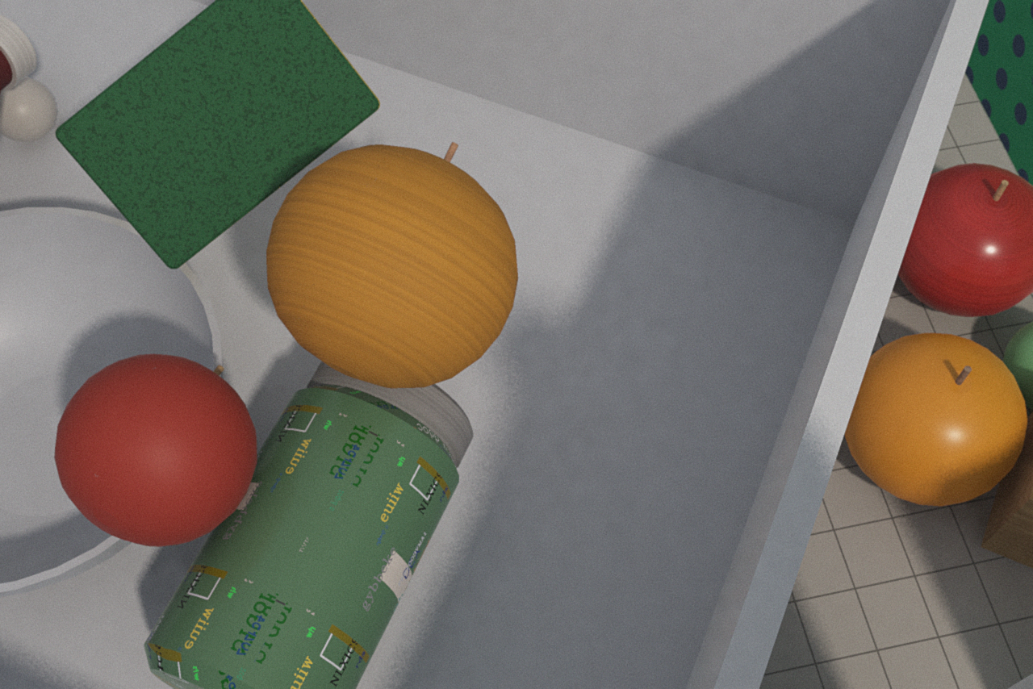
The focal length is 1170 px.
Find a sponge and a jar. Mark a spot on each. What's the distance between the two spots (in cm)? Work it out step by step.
Sponge: at (217, 121), depth: about 41.8 cm
Jar: at (316, 541), depth: about 37.6 cm
Offset across the image: about 15.0 cm
Depth offset = 41.8 - 37.6 = 4.2 cm
Straight-line distance = sqrt(offset across the image^2 + depth offset^2) = sqrt(15.0^2 + 4.2^2) = 15.6 cm
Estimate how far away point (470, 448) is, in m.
0.471
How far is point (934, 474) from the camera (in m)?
0.420
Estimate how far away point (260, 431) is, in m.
0.475
